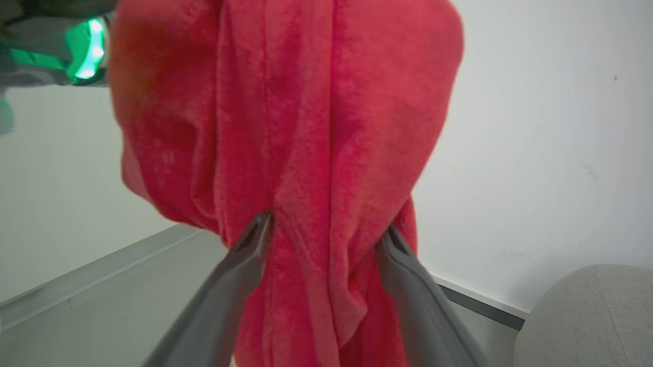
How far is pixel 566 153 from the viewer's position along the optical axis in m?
0.45

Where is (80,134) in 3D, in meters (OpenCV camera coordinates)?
(-0.568, -0.160, 0.550)

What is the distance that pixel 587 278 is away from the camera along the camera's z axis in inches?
14.32

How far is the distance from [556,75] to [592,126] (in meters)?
0.11

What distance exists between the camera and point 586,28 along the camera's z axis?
1.228 ft

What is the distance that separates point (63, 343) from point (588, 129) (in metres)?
1.17

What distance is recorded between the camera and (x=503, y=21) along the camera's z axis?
0.44 meters

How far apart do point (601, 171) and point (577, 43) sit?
232mm

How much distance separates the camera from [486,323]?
0.65 m

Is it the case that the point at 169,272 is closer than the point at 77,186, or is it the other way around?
the point at 77,186

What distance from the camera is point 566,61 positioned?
15.99 inches

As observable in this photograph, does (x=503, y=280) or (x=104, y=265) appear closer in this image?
(x=503, y=280)

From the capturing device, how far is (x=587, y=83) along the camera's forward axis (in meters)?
0.40

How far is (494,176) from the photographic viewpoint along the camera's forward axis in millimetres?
540

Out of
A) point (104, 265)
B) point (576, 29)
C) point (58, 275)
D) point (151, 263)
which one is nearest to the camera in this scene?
point (576, 29)

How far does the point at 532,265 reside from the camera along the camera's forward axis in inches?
21.89

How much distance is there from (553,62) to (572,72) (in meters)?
0.04

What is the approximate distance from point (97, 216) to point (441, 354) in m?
0.86

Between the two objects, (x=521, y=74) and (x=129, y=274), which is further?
(x=129, y=274)

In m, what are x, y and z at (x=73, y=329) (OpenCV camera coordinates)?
(-0.621, 0.311, 0.574)

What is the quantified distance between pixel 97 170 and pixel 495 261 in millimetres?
1024

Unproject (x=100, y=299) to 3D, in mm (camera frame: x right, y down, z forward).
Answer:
(-664, 284, 702)

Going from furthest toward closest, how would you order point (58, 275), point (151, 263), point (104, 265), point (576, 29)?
point (151, 263), point (104, 265), point (58, 275), point (576, 29)
